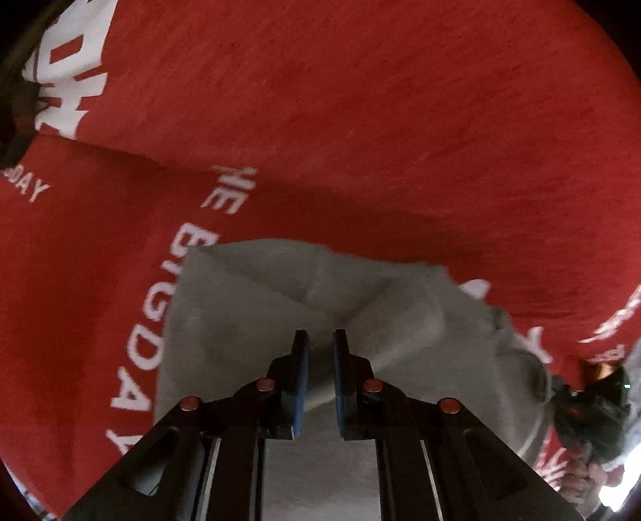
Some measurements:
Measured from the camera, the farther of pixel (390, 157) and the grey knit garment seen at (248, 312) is the grey knit garment seen at (248, 312).
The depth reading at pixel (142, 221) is 15.9 cm.
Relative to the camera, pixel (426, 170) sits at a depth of 12.4 cm.
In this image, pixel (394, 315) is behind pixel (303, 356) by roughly 6.8 cm.
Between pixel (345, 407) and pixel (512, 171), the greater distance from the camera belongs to pixel (512, 171).
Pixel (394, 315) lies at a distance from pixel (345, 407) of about 10.7 cm.
